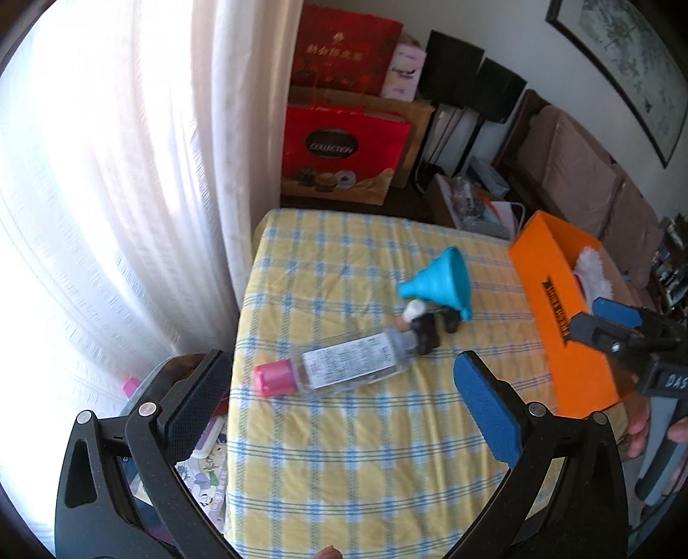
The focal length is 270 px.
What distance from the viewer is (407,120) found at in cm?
57.3

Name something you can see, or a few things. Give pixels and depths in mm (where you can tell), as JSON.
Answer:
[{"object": "yellow checked tablecloth", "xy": [366, 464], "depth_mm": 173}, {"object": "pink cap", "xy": [275, 378], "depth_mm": 184}, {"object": "orange box", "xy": [563, 318], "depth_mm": 241}, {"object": "blue funnel", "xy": [440, 282], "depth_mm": 224}, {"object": "sofa", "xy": [593, 181]}]

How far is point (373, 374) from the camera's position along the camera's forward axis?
0.200m

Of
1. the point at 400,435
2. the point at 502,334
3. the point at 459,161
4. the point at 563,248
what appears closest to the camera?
the point at 400,435

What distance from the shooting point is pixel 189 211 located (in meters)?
0.267

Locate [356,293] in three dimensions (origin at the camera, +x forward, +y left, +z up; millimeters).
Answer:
(274, -15, -16)

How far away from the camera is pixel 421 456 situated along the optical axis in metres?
0.181

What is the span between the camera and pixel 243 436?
17.2 centimetres

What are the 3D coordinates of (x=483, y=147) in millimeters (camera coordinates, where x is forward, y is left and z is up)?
(961, -628, 581)

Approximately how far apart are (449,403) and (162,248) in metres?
0.363

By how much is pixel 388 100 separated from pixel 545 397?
0.660m

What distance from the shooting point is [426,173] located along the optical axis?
95.4cm

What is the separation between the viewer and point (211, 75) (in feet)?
0.507

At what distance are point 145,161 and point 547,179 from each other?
1165 mm

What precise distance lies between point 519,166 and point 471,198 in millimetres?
443

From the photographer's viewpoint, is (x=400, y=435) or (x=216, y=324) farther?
(x=216, y=324)

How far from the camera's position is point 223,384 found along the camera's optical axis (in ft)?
0.307

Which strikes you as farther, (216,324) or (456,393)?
(216,324)
